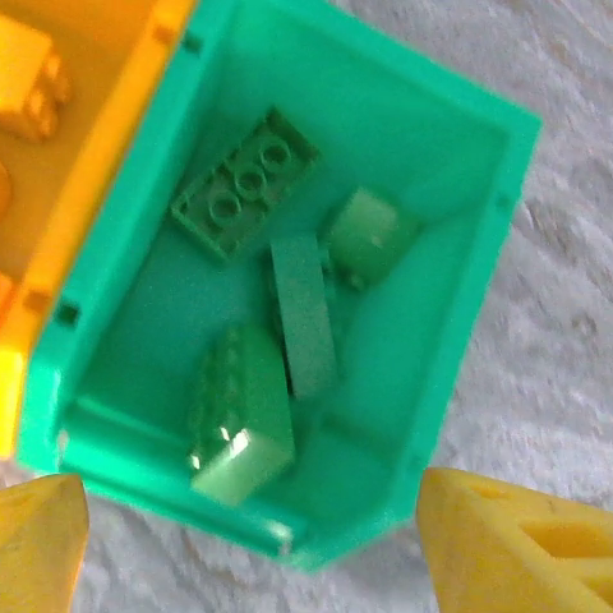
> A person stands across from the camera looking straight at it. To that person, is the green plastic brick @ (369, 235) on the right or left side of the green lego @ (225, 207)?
left
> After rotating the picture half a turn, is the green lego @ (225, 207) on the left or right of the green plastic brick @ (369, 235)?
right
